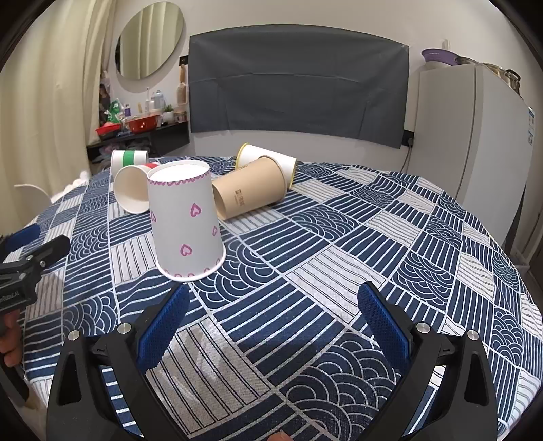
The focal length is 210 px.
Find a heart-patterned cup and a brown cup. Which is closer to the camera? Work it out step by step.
Heart-patterned cup: at (189, 248), depth ≈ 16.1 cm
Brown cup: at (257, 184), depth ≈ 24.9 cm
Depths: 16.1 < 24.9
Closer to the camera: heart-patterned cup
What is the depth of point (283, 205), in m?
0.301
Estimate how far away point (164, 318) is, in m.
0.075
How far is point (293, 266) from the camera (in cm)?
19.7
